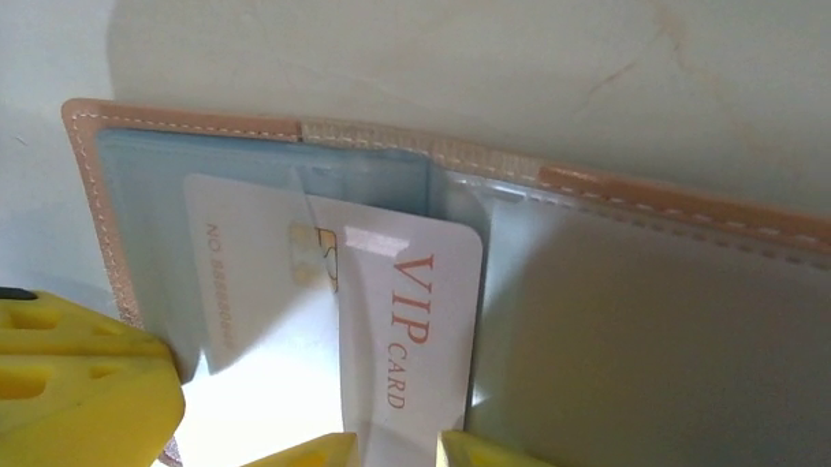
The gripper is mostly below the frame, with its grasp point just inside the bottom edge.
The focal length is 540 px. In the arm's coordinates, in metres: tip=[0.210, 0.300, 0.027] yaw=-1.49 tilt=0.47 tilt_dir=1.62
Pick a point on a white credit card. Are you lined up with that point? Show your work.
White credit card: pixel (414, 309)
Where the gripper would land: (408, 444)
Error right in the image ~ 0.000 m
Error up in the image ~ 0.028 m
Image right, in the arm's axes = (cos(yaw), sin(yaw)) = (cos(-1.49), sin(-1.49)) = (0.081, -0.997)
Image up, in the arm's axes = (-sin(yaw), cos(yaw)) = (0.997, 0.081)
Move = error right * image right + error up * image up = 0.000 * (0.081, -0.997) + 0.028 * (0.997, 0.081) = (0.028, 0.002) m
New position = tip + move = (0.210, 0.300) + (0.028, 0.002) = (0.238, 0.302) m
Distance to move = sqrt(0.028**2 + 0.002**2) = 0.028 m
Lined up (within 0.02 m)? 0.028 >= 0.02, so no
